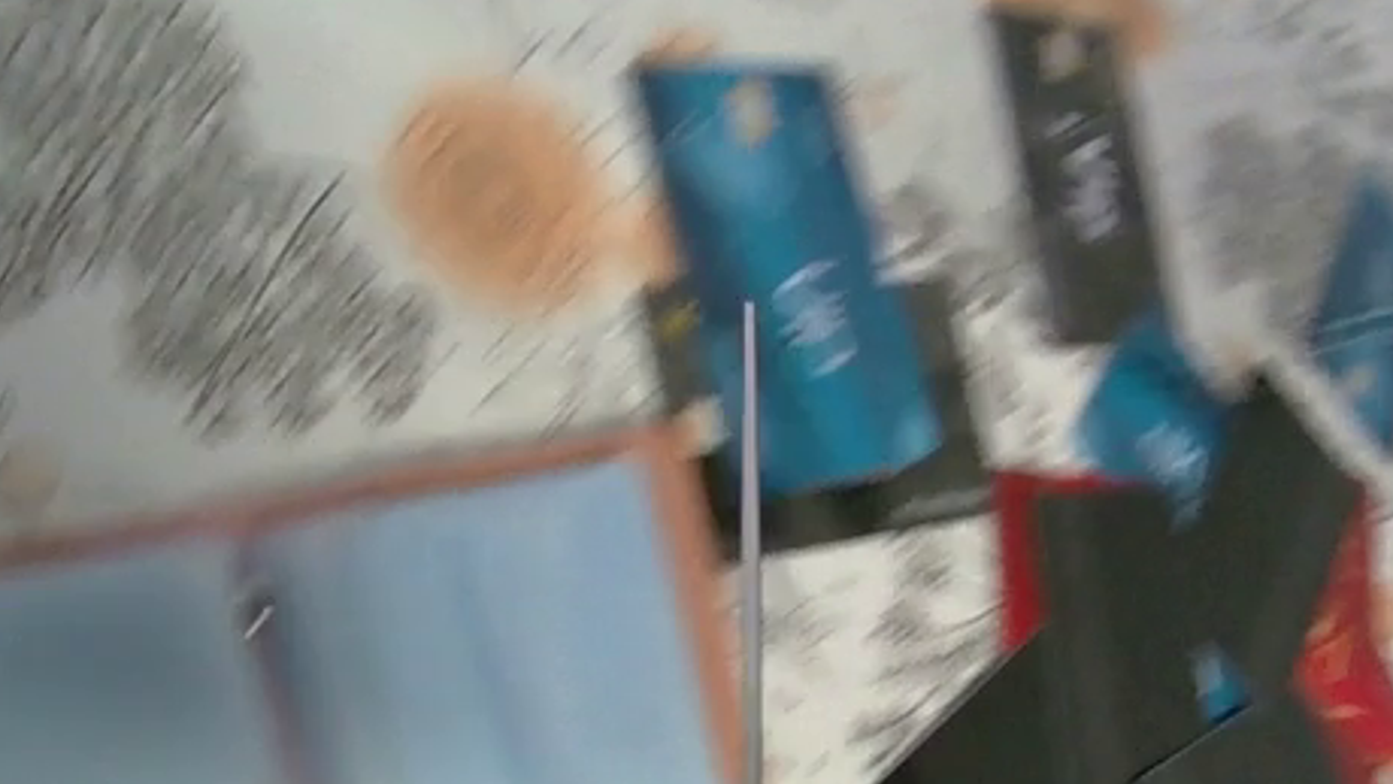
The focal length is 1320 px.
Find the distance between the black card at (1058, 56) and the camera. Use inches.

approx. 12.8 inches

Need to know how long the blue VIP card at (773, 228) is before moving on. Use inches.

approx. 3.4 inches

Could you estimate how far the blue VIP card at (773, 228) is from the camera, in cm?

approx. 26.1 centimeters

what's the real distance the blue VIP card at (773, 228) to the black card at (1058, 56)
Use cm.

approx. 11.5 centimeters

